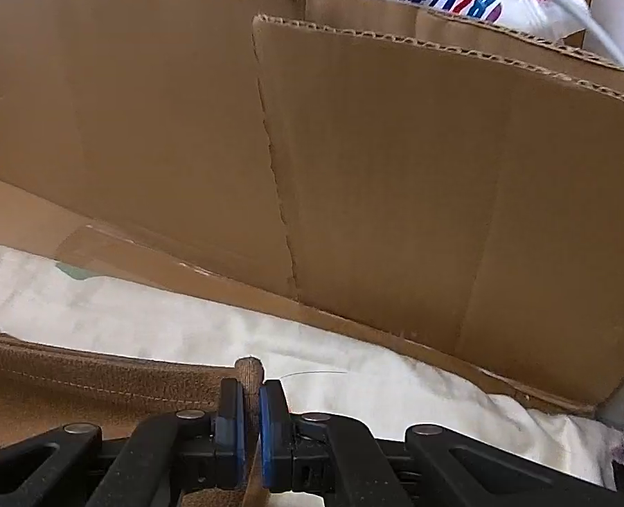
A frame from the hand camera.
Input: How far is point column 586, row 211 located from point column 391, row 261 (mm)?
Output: 126
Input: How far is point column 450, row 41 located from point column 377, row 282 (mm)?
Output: 156
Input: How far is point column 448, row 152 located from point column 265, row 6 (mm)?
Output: 128
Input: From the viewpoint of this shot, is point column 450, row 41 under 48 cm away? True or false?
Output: true
